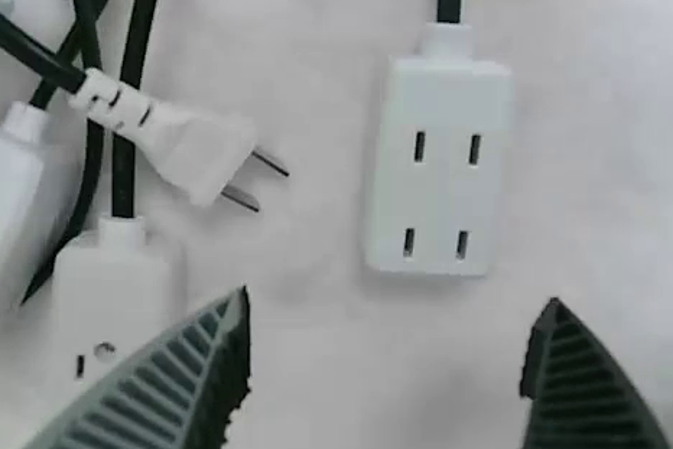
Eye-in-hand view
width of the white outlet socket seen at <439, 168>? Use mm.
Close to 30 mm.

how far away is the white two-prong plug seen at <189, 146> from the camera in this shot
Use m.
Estimated at 0.148 m.

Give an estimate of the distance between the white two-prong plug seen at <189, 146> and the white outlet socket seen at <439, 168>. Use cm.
Looks like 5.8 cm.

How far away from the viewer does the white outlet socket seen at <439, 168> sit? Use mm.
It's 153 mm away.

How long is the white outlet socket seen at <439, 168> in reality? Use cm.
About 6.0 cm.

